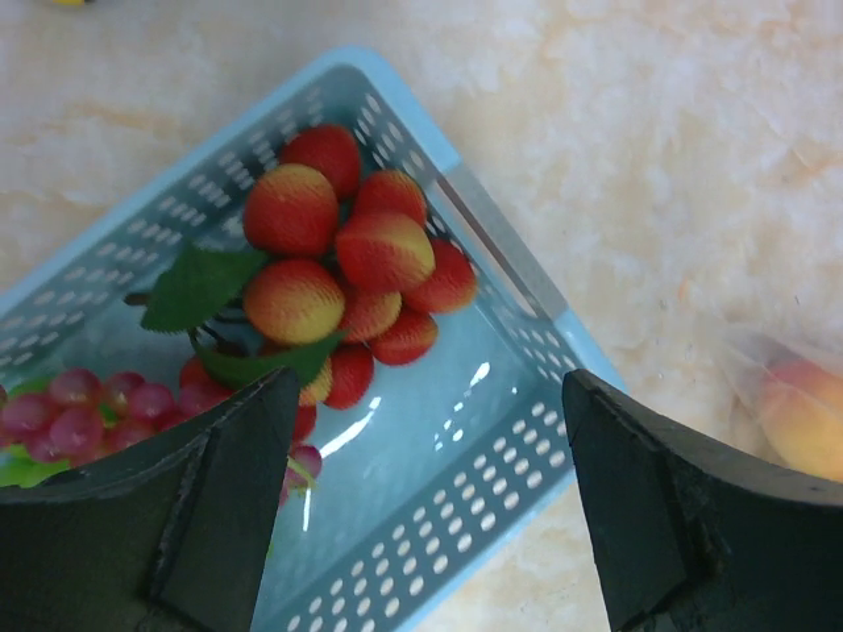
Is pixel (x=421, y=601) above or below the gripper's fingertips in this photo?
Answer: below
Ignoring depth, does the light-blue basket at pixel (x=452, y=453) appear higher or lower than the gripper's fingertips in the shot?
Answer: lower
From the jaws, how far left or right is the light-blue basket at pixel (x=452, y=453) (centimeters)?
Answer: right by 1.3 cm
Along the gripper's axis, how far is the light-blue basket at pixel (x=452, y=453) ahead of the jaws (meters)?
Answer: about 0.054 m
